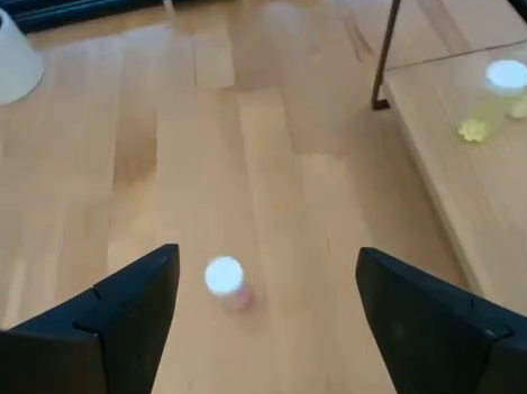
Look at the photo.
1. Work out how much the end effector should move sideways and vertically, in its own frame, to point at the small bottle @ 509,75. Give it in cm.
Right 16.8 centimeters and up 5.3 centimeters
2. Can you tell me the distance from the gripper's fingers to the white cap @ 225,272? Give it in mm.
About 144 millimeters
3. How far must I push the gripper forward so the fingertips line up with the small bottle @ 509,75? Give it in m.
About 0.154 meters
